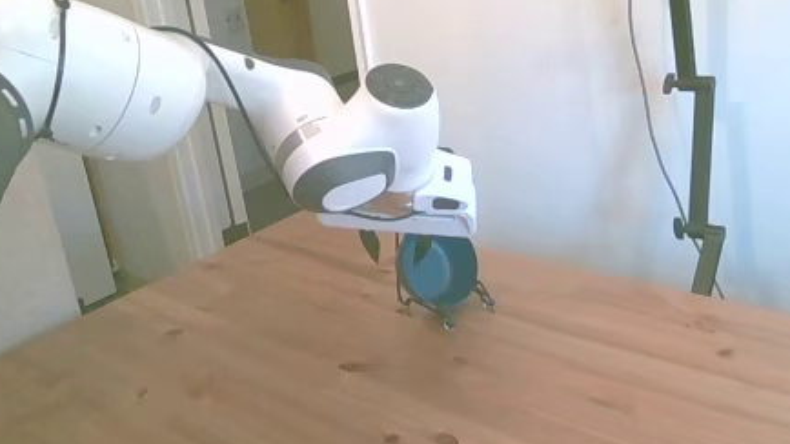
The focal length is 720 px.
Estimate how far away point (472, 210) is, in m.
0.838
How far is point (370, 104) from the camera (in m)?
0.701
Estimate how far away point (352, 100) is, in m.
0.713
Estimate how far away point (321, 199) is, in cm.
70.7
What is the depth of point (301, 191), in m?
0.704
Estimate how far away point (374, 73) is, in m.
0.723
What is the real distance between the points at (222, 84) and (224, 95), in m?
0.018
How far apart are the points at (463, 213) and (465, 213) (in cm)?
0.2
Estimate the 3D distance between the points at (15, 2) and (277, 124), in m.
0.304
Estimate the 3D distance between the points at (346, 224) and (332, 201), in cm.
18.1
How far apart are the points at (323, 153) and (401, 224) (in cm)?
21.8
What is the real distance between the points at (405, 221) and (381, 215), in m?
0.030
